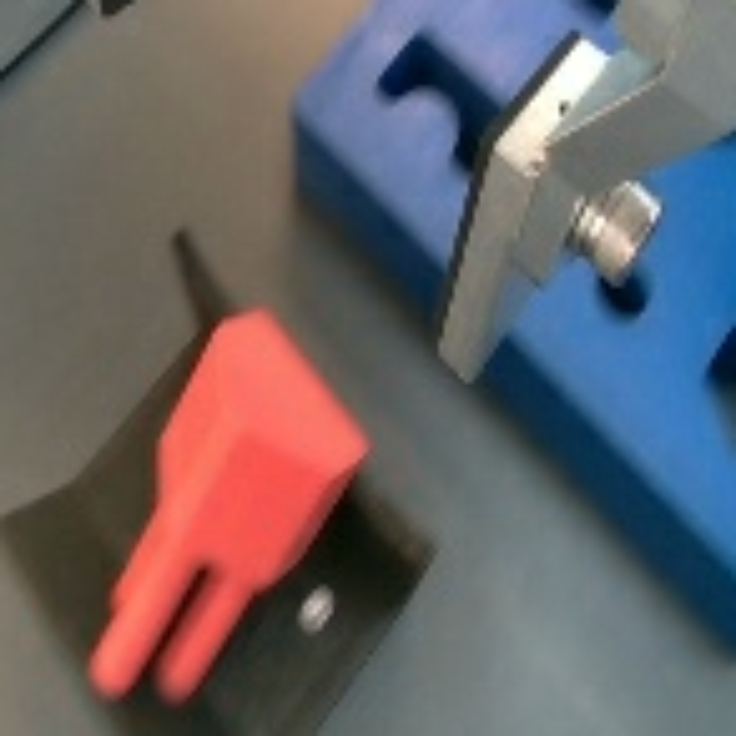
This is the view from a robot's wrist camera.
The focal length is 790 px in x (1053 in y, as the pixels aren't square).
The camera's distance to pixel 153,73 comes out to 374 millimeters.
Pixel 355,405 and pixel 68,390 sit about 125 millimeters from each other.
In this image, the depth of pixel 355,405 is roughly 338 millimeters.
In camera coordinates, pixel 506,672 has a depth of 315 millimeters.
